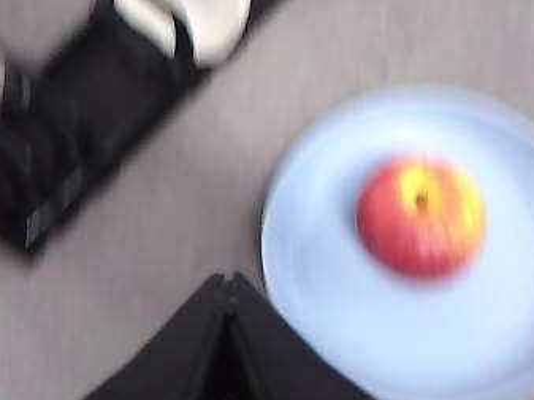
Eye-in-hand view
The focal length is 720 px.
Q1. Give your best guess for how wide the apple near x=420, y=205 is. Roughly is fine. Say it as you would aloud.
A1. eight centimetres

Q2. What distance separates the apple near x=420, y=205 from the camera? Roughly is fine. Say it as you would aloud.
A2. forty-six centimetres

